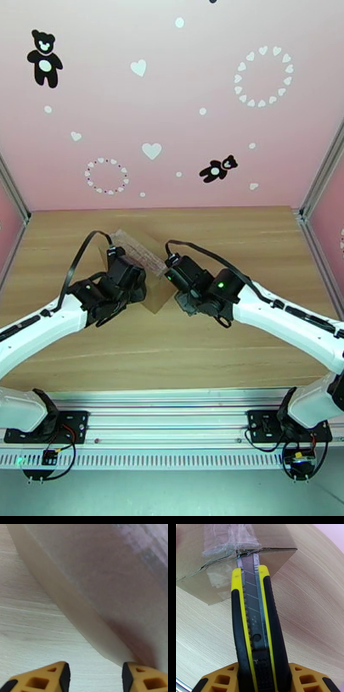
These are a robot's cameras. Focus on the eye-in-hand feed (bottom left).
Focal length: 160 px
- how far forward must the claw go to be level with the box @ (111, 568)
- Around 1.6 centimeters forward.
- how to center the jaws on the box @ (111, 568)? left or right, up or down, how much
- 0.6 centimeters right and 5.8 centimeters up.
